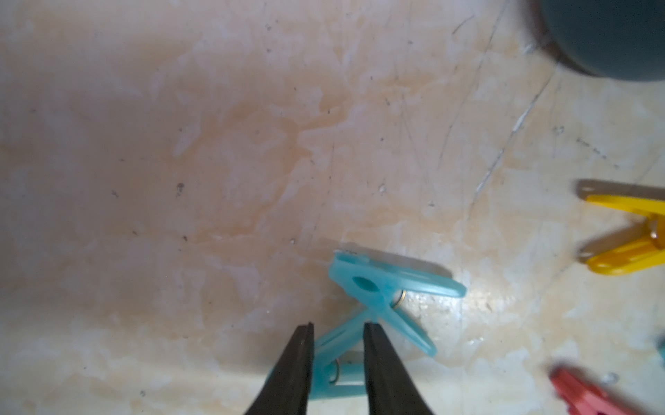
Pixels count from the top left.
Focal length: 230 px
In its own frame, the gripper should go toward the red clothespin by 101 mm to the right and 21 mm down.
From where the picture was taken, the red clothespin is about 94 mm away.
